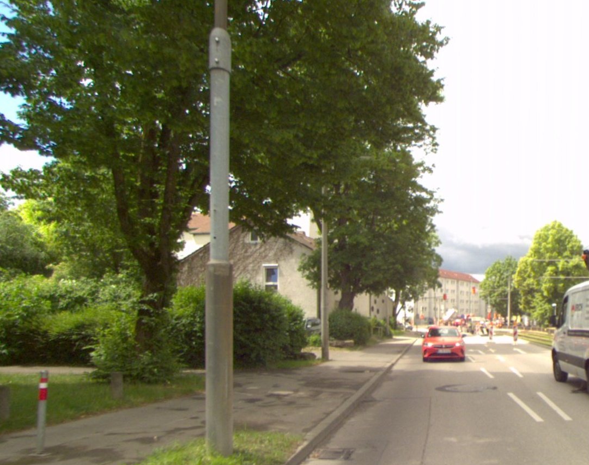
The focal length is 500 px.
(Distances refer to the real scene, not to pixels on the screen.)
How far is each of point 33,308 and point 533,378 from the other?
1509cm

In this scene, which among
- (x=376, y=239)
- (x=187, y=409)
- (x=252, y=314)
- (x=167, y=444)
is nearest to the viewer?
(x=167, y=444)

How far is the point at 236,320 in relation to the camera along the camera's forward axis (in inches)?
610

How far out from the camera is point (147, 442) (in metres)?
6.96

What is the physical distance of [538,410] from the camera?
774 centimetres

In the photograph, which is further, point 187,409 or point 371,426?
point 187,409

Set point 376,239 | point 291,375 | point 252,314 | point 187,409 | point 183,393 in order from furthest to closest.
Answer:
point 376,239 → point 252,314 → point 291,375 → point 183,393 → point 187,409

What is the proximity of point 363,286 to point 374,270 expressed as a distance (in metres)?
3.62

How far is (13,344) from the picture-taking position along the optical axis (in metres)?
17.6

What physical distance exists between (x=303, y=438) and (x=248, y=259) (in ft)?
98.7

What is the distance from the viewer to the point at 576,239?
227 ft

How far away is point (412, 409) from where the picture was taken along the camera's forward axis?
900cm

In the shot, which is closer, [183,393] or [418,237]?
[183,393]

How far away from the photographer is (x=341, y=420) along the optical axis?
313 inches

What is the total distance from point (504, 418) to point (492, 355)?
15.0 meters

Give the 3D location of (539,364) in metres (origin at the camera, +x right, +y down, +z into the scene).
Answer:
(8.76, 4.58, 15.94)

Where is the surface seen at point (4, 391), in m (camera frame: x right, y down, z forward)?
(-5.58, 3.36, 11.90)

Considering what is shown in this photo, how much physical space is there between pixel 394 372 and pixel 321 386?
195 inches

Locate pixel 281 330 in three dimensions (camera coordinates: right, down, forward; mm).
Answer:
(-265, 3054, 16088)

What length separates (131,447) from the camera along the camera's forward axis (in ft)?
22.0

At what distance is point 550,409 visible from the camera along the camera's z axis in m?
7.74

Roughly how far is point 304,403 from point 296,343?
8.66m

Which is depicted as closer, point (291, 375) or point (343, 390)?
point (343, 390)
